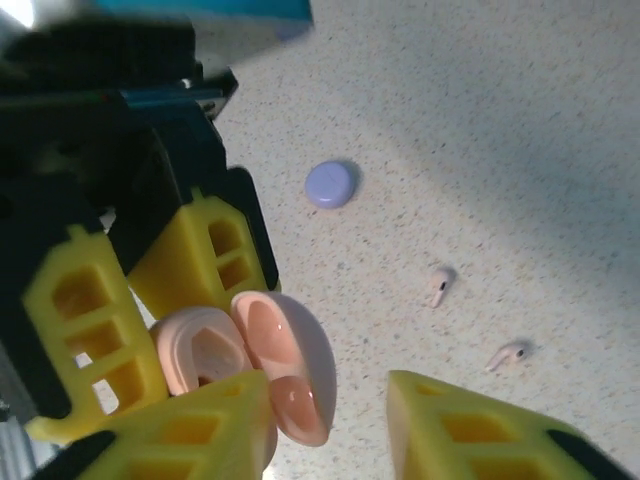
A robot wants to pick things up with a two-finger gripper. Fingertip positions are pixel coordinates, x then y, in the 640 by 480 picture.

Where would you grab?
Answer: [[302, 207], [362, 171]]

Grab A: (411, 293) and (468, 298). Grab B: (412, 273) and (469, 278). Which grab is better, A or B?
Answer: A

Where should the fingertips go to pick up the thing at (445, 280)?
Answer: [[405, 288], [477, 285]]

